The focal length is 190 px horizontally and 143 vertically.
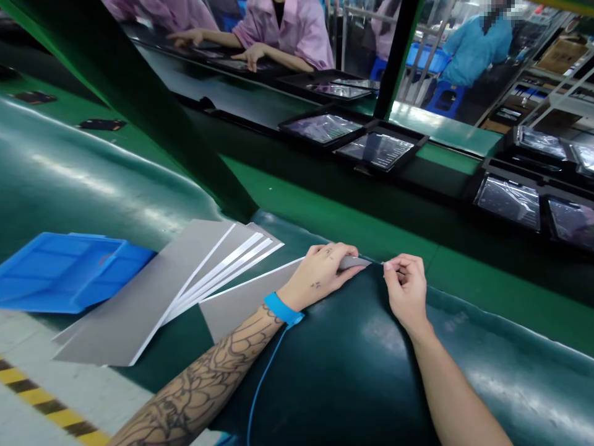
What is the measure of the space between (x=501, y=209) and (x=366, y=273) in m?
0.412

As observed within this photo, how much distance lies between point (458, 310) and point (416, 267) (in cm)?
15.3

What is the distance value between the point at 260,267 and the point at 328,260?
0.166 metres

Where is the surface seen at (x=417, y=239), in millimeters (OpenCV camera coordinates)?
(274, 55, 393)

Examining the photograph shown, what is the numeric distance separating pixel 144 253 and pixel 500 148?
109.3cm

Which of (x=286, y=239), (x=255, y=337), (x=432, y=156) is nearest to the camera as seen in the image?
(x=255, y=337)

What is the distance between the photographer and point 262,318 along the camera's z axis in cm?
30.3

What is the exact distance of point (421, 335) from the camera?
0.248m

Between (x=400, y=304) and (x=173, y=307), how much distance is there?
361 mm

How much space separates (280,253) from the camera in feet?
1.408

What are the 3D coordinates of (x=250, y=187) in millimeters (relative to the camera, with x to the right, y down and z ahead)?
(-105, -114, 543)

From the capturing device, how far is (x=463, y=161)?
1.730 feet

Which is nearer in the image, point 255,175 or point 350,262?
point 350,262

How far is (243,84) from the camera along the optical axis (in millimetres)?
891

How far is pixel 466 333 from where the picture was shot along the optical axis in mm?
273

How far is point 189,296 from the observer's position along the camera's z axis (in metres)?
0.405

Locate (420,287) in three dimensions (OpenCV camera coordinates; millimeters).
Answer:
(189, 138, 264)

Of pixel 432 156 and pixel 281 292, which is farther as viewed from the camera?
pixel 432 156

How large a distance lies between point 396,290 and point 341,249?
0.409ft

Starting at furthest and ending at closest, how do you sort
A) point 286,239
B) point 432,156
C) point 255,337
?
point 432,156 > point 286,239 > point 255,337

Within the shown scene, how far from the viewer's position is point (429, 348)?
23.9 centimetres

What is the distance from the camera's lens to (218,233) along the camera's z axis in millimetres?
465
